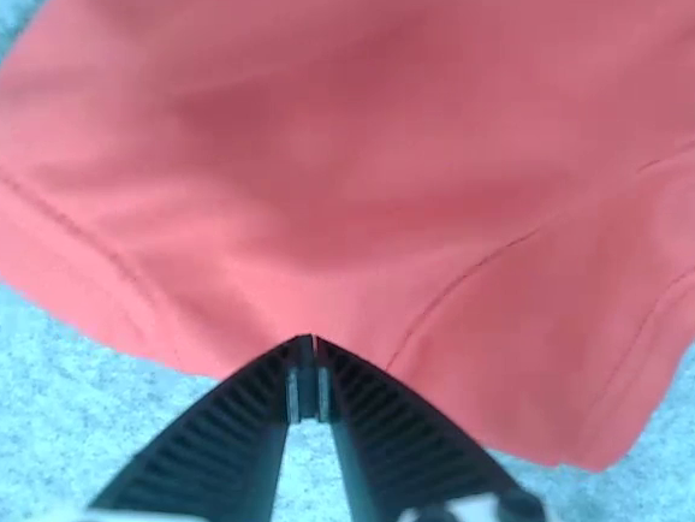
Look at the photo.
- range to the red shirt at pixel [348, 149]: 6 inches
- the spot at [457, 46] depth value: 5 inches
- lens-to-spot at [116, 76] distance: 5 inches
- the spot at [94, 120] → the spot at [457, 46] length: 4 inches
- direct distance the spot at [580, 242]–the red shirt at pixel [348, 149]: 3 inches
